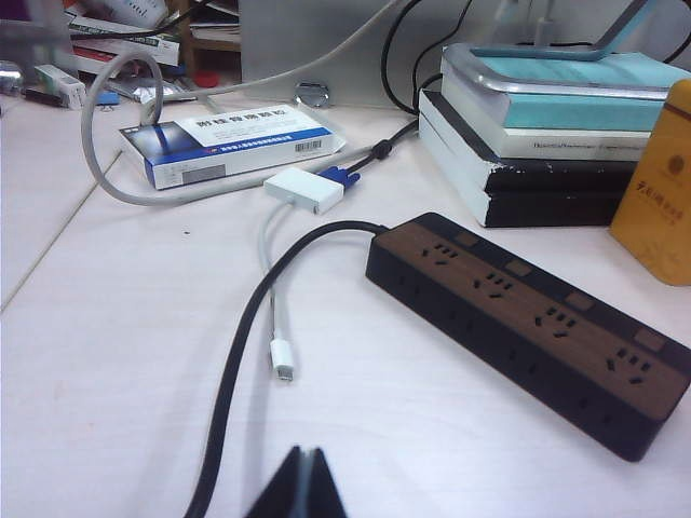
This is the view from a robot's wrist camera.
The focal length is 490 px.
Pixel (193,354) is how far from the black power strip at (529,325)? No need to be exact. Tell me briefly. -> Looks like 192 mm.
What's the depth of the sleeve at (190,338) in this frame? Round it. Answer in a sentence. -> No sleeve in view, so I can't say.
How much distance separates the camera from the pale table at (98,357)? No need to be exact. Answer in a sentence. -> It's roughly 274 mm from the lens.
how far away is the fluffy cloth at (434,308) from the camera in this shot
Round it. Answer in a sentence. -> There isn't a fluffy cloth in this view.
